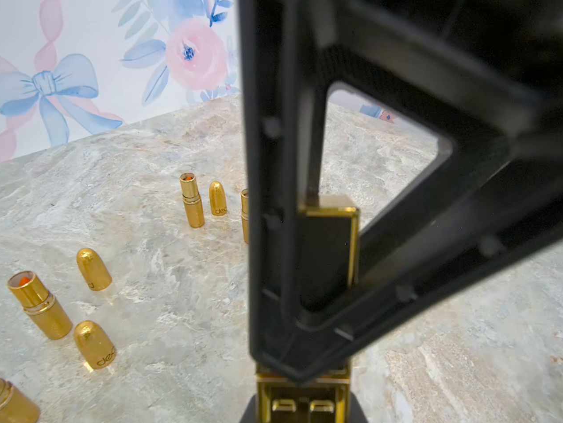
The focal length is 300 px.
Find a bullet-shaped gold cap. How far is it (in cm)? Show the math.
Location: (92, 268)
Edge pixels: (82, 248), (103, 289)
Apparent span = sqrt((103 - 82)^2 + (289 - 248)^2) = 46 px
Physical span ≈ 4.1 cm
Distance = focal length * physical span / apparent span = 300 * 4.1 / 46 = 26.7 cm
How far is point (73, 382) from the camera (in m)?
0.223
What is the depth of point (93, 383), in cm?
22.3
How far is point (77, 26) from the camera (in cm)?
45.1
